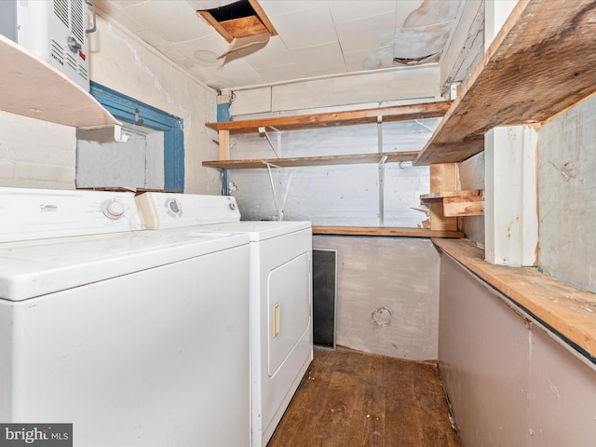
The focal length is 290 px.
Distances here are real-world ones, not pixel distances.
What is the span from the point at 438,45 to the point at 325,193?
49.2 inches

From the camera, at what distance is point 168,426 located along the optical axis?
2.52 feet

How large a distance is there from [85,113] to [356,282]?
1945mm

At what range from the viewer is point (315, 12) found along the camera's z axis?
1.62m

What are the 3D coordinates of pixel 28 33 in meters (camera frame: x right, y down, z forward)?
(-0.89, -0.63, 0.97)

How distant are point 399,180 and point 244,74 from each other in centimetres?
149

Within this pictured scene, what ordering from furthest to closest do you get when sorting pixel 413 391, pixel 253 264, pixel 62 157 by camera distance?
pixel 413 391
pixel 62 157
pixel 253 264

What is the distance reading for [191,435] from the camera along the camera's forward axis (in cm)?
85

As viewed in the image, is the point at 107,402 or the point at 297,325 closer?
the point at 107,402

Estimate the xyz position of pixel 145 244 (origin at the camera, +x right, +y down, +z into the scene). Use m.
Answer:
(-0.44, 0.06, 0.86)

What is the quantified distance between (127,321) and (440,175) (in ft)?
6.61

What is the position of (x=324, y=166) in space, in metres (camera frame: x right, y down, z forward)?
(0.22, -0.47, 2.41)

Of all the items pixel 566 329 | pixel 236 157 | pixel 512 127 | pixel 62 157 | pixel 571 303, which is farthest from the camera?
pixel 236 157

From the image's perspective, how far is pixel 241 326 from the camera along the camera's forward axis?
112 centimetres

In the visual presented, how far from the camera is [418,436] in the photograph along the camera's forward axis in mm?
1450

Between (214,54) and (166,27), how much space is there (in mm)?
360

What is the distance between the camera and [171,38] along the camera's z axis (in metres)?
1.85

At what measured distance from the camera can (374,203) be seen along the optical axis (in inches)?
91.9

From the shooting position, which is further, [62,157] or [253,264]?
[62,157]

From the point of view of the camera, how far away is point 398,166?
2268mm

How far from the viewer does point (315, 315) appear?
2.31 m

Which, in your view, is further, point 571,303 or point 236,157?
point 236,157

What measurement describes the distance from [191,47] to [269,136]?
0.86 metres
